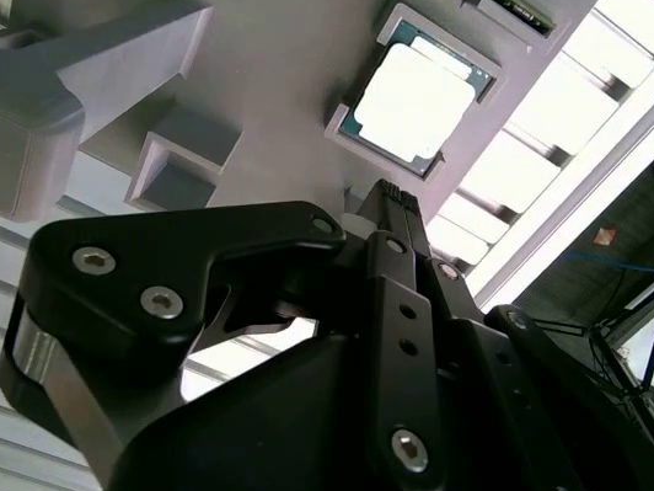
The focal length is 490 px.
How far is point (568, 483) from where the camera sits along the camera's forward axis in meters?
0.07

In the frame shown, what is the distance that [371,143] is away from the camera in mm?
227

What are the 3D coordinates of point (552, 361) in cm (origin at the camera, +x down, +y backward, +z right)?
(2.6, -10.7, 5.1)

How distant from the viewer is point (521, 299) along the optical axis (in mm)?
1360

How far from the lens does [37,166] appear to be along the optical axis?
101 mm

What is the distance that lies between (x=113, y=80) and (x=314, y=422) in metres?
0.12

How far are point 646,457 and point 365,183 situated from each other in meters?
0.18

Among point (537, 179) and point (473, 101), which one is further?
point (537, 179)

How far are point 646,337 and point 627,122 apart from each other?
1188 mm

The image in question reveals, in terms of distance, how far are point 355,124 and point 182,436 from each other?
18.2 cm

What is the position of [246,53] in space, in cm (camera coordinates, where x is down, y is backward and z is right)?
(-8.6, -21.9, -3.6)

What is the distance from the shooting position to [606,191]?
0.25 metres

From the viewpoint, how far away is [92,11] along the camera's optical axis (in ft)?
0.70

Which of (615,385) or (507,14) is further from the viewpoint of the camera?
(615,385)

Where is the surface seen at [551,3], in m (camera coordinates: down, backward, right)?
(-0.103, -0.201, 0.095)

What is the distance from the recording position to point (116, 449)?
6.6 centimetres

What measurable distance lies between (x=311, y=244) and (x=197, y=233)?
26mm

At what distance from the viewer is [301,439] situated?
0.07m

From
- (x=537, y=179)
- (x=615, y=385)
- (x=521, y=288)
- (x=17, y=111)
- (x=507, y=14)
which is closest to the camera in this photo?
(x=17, y=111)

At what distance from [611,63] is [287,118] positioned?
0.15m

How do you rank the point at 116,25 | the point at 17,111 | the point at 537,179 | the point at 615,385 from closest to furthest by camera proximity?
the point at 17,111 → the point at 116,25 → the point at 537,179 → the point at 615,385

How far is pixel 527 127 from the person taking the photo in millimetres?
237

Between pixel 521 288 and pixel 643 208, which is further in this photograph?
pixel 643 208
